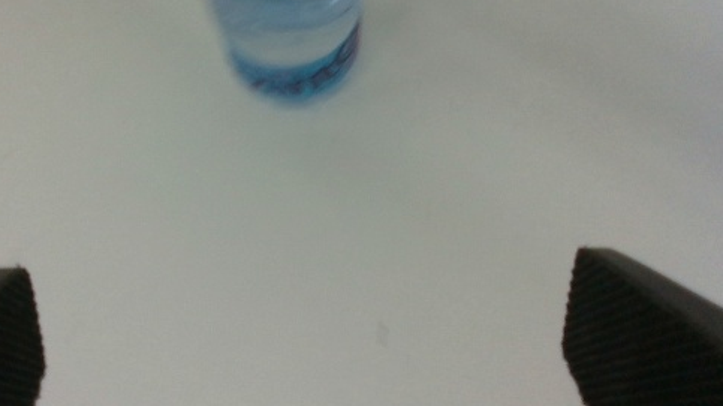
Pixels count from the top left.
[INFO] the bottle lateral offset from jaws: 4 mm to the left
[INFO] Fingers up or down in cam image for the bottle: up
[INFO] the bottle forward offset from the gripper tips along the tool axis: 168 mm
